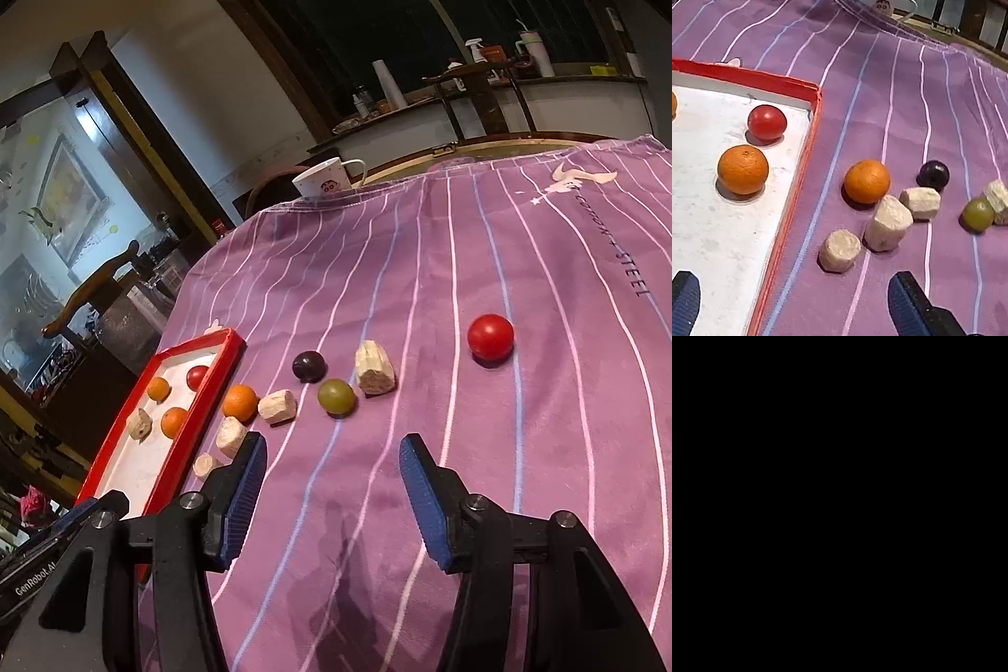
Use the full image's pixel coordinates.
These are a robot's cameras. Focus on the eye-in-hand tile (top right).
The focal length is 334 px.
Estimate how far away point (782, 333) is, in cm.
17.4
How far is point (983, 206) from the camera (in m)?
0.24
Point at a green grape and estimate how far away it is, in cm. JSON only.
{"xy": [977, 213], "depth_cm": 23.9}
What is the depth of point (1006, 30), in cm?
125.1
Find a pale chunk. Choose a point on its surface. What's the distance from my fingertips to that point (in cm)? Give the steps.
Where the fingertips would meet: pixel (794, 274), depth: about 13.1 cm
Pale chunk: pixel (841, 250), depth: about 20.1 cm
Forward = object depth - fingertip depth = 20.1 - 13.1 = 7.0 cm
Right of the fingertips: about 2.9 cm
Down from the fingertips: about 0.3 cm
Distance = sqrt(forward^2 + right^2 + down^2) = sqrt(7.0^2 + 2.9^2 + 0.3^2) = 7.6 cm
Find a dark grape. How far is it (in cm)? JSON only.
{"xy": [933, 175], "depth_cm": 26.8}
